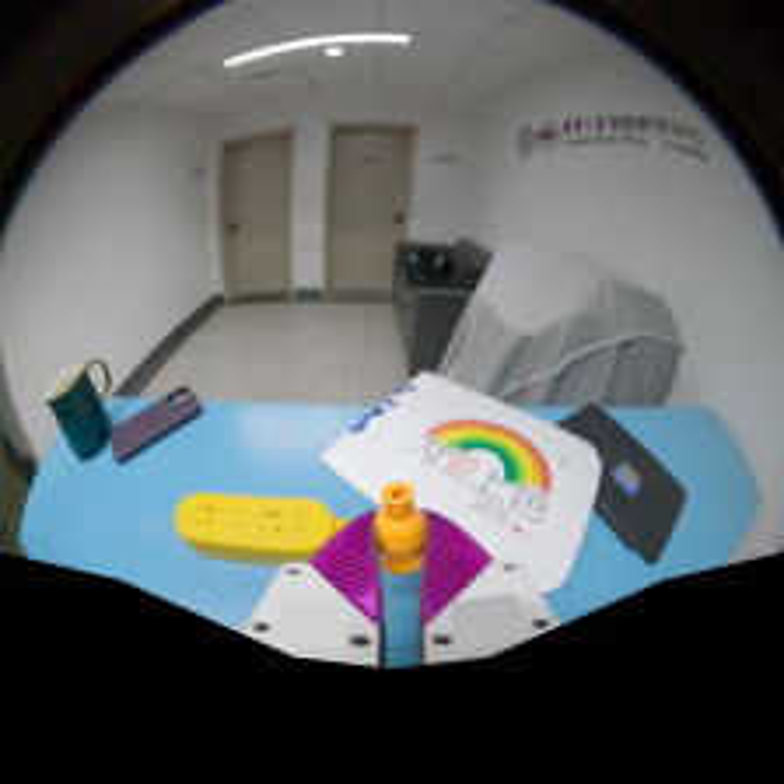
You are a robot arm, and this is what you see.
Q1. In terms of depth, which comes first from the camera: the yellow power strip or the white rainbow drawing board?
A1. yellow power strip

